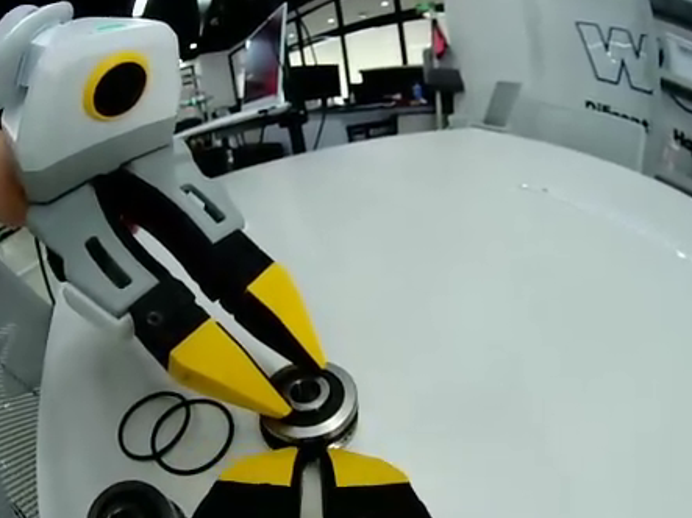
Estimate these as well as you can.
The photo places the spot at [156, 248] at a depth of 12.8 inches.
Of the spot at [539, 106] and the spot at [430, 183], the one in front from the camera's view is the spot at [430, 183].
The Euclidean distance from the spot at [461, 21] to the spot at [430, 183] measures 84.5 inches.
